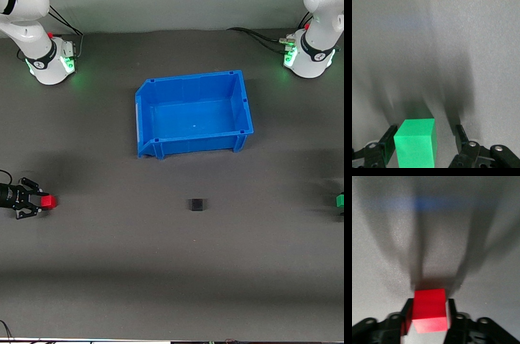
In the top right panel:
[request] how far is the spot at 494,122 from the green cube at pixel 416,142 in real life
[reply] Straight line: 9 centimeters.
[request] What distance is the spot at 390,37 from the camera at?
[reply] I'd say 14 centimeters.
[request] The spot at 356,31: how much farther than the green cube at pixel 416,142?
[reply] Around 2 centimeters, I think.
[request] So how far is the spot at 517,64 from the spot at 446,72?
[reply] Straight line: 7 centimeters.
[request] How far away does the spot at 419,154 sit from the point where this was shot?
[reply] The depth is 12 centimeters.
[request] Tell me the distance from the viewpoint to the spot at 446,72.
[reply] About 14 centimeters from the camera.
